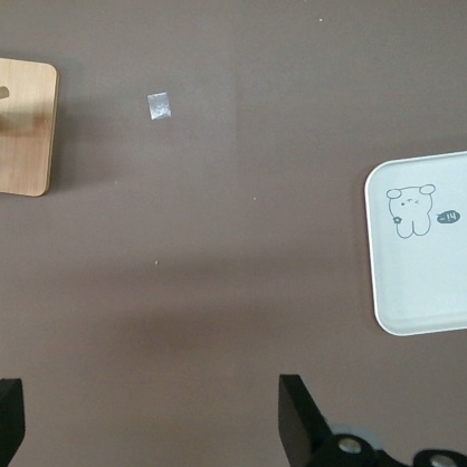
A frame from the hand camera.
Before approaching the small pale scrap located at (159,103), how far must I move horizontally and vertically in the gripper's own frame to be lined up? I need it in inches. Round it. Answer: To center the small pale scrap located at (159,103) on the tool axis, the gripper moves 1in to the left and 7in up.
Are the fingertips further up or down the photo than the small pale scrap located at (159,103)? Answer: The fingertips are further down in the photo.
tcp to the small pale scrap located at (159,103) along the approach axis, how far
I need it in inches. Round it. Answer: Along where the gripper points, the separation between its tips and the small pale scrap located at (159,103) is 15in.
